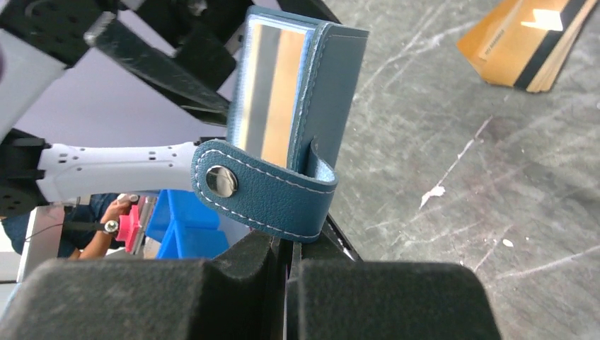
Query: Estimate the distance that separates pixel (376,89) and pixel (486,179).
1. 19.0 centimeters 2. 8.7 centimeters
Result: 1.
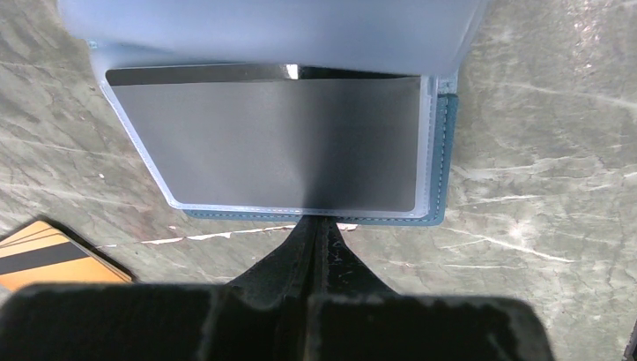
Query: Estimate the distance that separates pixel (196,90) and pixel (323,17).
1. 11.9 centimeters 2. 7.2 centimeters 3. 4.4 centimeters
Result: 3.
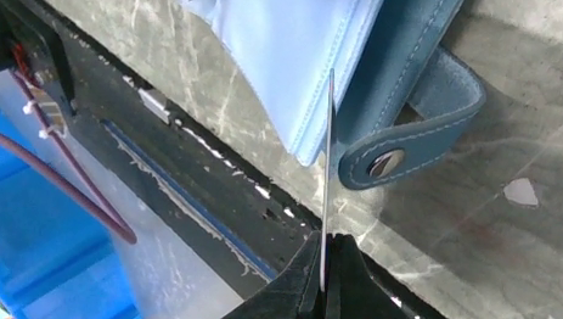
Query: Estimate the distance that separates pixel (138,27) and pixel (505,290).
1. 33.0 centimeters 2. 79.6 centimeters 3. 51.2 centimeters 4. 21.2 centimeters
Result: 4.
